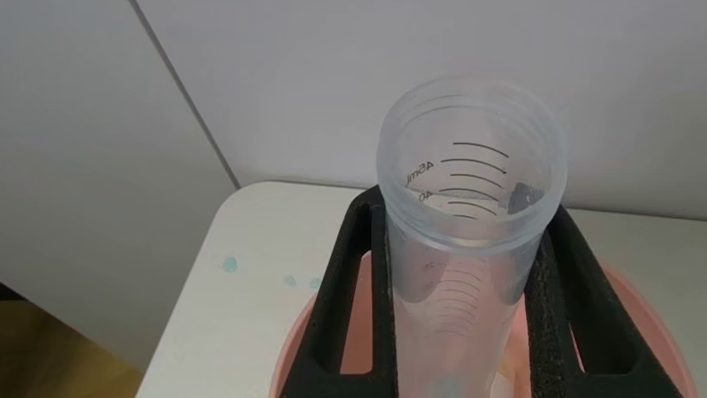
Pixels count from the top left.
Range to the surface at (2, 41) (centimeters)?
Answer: 30.7
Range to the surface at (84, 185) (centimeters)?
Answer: 43.5
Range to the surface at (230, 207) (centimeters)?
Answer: 36.3
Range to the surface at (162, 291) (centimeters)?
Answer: 60.4
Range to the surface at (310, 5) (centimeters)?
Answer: 24.1
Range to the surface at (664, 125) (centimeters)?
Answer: 24.4
